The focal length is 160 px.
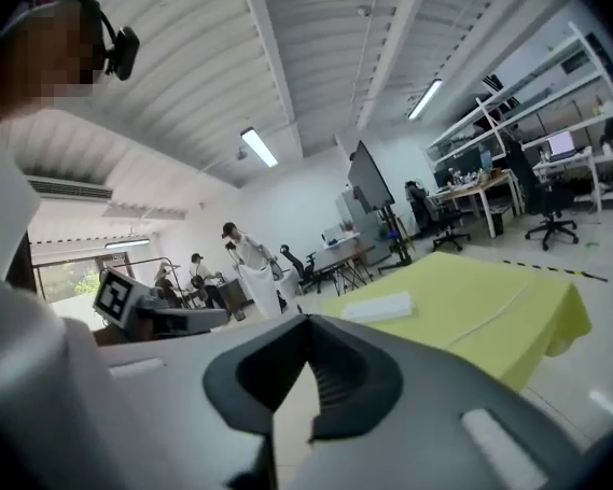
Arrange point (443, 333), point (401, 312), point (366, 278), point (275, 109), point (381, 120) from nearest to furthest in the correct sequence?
1. point (443, 333)
2. point (401, 312)
3. point (275, 109)
4. point (366, 278)
5. point (381, 120)

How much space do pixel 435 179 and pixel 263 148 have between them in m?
3.563

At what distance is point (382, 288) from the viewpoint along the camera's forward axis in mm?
626

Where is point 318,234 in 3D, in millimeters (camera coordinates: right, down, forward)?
(258, -235, 3521)

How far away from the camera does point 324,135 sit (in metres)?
3.028

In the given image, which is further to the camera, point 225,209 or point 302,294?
point 225,209

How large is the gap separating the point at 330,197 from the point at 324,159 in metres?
0.889

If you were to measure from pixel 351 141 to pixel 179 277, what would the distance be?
565.6cm

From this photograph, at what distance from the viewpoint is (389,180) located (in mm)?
3099

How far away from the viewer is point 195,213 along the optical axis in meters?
3.733

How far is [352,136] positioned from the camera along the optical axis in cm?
306.1

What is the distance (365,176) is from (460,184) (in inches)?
79.25

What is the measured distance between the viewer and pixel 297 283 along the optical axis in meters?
3.417

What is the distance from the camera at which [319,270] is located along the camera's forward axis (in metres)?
1.430

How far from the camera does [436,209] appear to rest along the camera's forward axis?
1904 mm

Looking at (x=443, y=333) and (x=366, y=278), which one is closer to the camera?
(x=443, y=333)

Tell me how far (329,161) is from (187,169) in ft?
9.112

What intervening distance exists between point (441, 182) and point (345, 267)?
9.283 feet

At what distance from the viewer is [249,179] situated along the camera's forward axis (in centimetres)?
354.7

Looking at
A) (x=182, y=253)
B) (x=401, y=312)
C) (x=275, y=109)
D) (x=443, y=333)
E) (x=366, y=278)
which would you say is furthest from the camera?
(x=182, y=253)

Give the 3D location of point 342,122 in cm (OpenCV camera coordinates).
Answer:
(70.9, -248.1, 273.4)

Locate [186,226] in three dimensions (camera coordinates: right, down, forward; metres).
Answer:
(-3.190, -0.453, 3.778)
